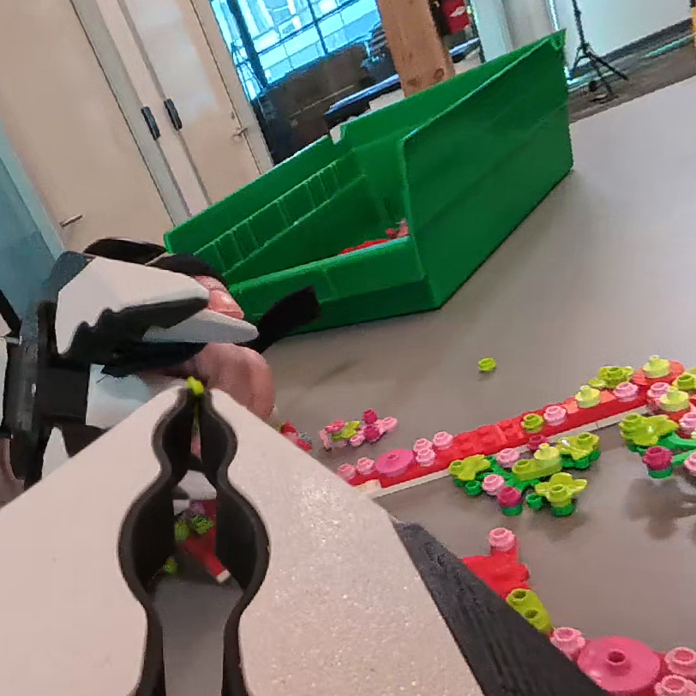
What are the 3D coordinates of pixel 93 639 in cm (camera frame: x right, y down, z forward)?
(-2.9, 3.3, 7.0)

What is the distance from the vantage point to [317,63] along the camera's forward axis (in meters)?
5.128

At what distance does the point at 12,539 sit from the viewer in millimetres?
83

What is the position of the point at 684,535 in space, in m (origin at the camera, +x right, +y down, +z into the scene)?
(0.090, 0.055, 0.213)

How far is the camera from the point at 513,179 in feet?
1.805

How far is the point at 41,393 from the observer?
24.1cm

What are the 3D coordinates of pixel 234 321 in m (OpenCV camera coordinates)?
(-0.039, -0.007, 0.223)

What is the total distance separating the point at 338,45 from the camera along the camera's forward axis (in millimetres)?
5120

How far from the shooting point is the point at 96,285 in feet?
0.654

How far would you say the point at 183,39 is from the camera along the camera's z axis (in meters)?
4.045

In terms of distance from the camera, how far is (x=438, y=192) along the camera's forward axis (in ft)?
1.482

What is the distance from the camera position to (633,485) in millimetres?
241
